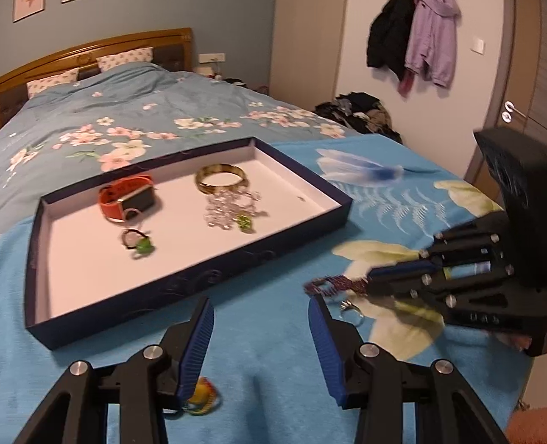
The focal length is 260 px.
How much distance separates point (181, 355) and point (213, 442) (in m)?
0.082

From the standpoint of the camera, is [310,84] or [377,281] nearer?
[377,281]

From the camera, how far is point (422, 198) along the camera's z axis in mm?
341

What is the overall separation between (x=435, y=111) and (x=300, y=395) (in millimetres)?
1701

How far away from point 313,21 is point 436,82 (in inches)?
48.57

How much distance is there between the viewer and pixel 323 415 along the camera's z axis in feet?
0.400

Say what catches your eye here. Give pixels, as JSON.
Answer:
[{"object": "colourful ring", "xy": [203, 394]}]

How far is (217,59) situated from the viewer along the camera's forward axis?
206.4 centimetres

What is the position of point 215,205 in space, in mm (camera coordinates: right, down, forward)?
(-59, -17, 264)

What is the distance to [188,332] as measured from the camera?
0.088 metres

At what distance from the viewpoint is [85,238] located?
21.1 centimetres

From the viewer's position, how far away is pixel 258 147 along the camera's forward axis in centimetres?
35.8

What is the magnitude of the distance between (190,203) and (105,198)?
0.335 feet

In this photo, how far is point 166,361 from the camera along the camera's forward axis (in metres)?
0.071

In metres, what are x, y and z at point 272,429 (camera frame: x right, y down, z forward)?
(0.001, 0.117, 0.113)

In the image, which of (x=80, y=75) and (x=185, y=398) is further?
(x=80, y=75)

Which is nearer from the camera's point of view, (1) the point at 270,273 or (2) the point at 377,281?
(2) the point at 377,281

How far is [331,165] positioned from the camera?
1.241 feet
